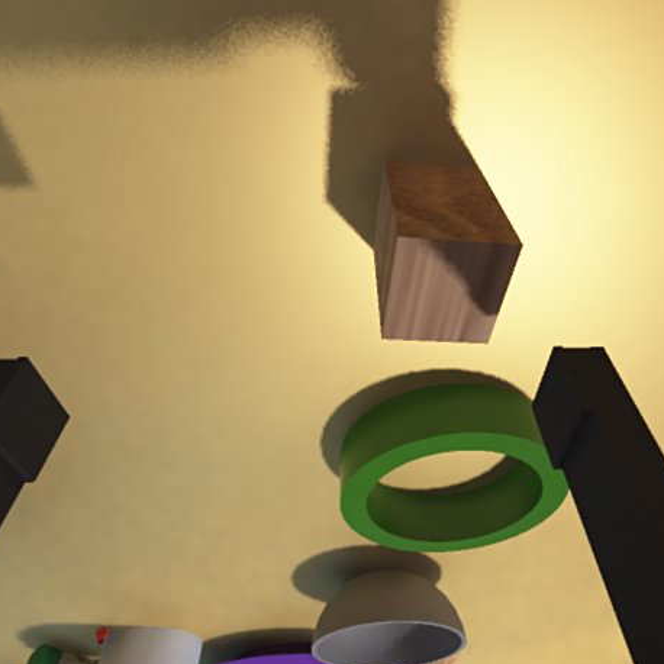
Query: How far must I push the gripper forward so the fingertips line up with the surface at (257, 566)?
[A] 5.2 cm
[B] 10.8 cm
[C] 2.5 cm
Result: [A] 5.2 cm
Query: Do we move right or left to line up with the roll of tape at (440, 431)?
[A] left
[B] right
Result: [B] right
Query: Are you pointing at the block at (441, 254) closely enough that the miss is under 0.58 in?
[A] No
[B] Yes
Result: [A] No
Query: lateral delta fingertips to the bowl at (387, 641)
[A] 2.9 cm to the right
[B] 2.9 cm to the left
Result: [A] 2.9 cm to the right
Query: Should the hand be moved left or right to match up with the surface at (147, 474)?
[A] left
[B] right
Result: [A] left
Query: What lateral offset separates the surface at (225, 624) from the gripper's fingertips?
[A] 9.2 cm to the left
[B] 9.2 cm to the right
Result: [A] 9.2 cm to the left
